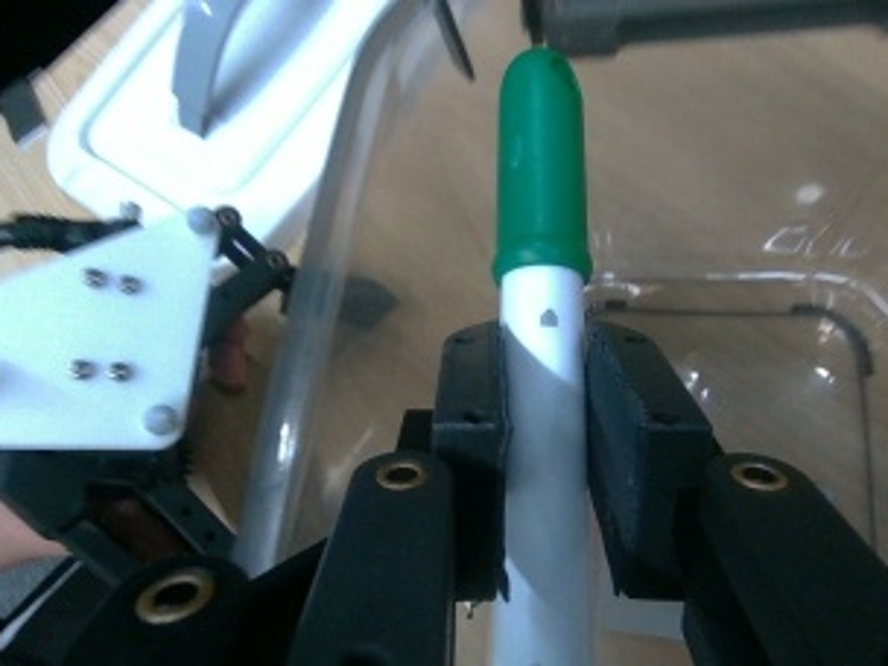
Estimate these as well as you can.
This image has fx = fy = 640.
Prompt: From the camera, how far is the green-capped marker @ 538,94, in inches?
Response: 4.9

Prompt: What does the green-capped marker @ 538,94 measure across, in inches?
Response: 0.6

